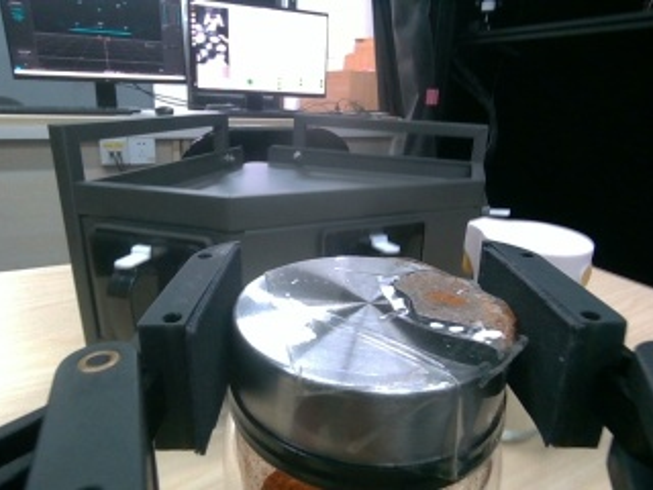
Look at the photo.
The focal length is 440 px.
Q1. What's the camera's distance to point (566, 66)? No need to be exact.
A1. About 1.4 metres

Q2. point (352, 92) further than 1 metre from cam
A2. Yes

Q3. What's the camera's distance to point (258, 290)? No need to be exact.
A3. About 0.1 metres

Q4. So how far away from us is point (135, 31) in this picture? No need to be exact.
A4. About 1.7 metres

Q5. More than 3 metres between the camera and point (427, 139)?
A5. No

Q6. Point (427, 139) to point (352, 92), how far? No need to be exact.
A6. About 0.8 metres

Q7. is point (562, 152) closer than 0.8 metres to the camera
A7. No

